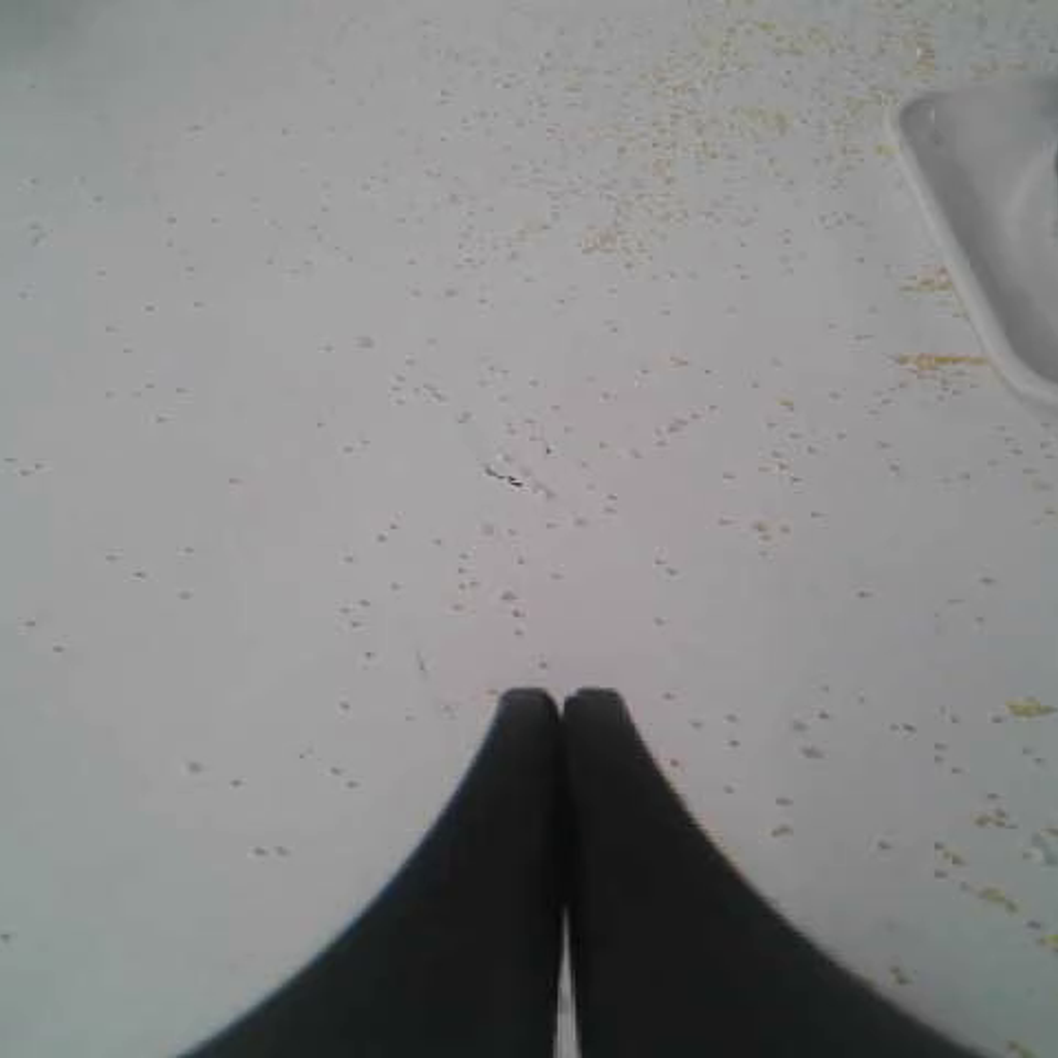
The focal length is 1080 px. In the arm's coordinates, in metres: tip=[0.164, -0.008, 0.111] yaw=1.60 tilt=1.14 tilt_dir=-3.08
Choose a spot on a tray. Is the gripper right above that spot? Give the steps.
Tray: pixel (988, 265)
Going straight down, the gripper lands: below the image
Offset right in the image ≈ 0.140 m
Offset up in the image ≈ 0.250 m
Image right, in the arm's axes = (cos(yaw), sin(yaw)) = (cos(1.60), sin(1.60)) = (-0.029, 1.000)
Image up, in the arm's axes = (-sin(yaw), cos(yaw)) = (-1.000, -0.029)
Move = offset right · image right + offset up · image up = 0.140 · (-0.029, 1.000) + 0.250 · (-1.000, -0.029) = (-0.254, 0.133) m
New position = tip + move = (0.164, -0.008) + (-0.254, 0.133) = (-0.090, 0.125) m
Distance to move = √((-0.254)² + 0.133²) = 0.287 m
Lined up (within 0.02 m)? 0.287 ≥ 0.02, so no
